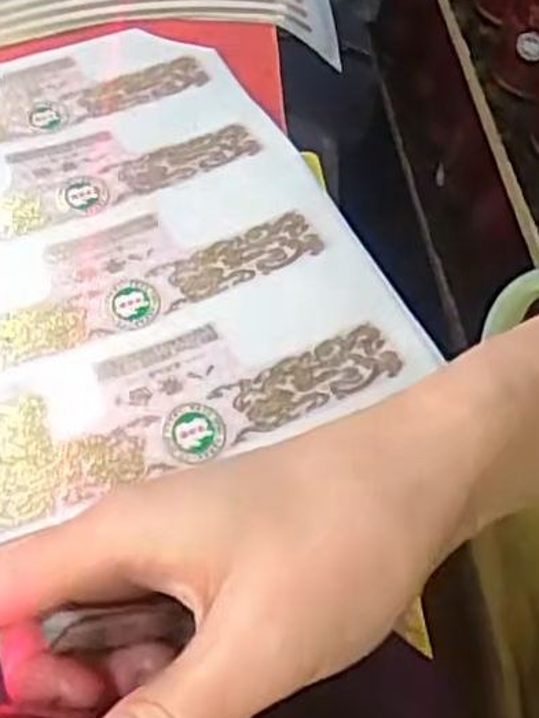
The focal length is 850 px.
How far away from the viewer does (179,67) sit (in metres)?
0.467

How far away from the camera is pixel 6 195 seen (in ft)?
1.330

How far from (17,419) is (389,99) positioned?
2.639 ft

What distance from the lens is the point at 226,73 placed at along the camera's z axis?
1.546 ft

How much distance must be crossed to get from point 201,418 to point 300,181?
0.135 m

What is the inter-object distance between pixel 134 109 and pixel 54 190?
0.251 feet

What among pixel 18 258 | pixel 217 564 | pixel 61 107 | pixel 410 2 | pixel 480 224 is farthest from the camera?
pixel 410 2

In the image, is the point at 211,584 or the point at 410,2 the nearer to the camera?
the point at 211,584

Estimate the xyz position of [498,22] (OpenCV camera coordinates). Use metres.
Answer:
(0.218, -0.320, 0.809)

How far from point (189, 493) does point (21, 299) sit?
0.186 meters

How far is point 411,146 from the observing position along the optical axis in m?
1.049

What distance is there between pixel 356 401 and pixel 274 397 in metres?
0.035

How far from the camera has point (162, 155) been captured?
16.59 inches

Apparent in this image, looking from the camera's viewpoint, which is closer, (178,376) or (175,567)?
(175,567)

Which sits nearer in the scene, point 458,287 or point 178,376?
point 178,376

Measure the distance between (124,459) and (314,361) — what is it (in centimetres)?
9.1

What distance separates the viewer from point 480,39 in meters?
0.825

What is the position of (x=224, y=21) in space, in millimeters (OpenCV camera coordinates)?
(-26, -205, 498)

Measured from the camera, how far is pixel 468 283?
90.3 centimetres

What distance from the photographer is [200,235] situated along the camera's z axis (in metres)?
0.400

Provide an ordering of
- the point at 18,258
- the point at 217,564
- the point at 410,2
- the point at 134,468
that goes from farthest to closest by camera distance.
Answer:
the point at 410,2, the point at 18,258, the point at 134,468, the point at 217,564

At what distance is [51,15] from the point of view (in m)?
0.486

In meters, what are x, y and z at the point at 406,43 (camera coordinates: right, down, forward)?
(0.171, -0.392, 1.046)
